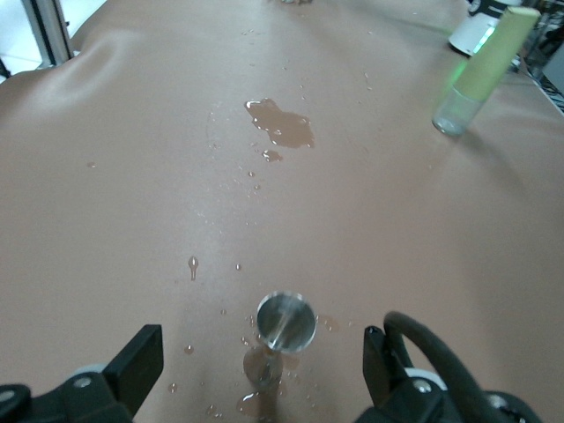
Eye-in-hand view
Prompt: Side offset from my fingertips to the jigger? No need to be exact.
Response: Right 1 cm.

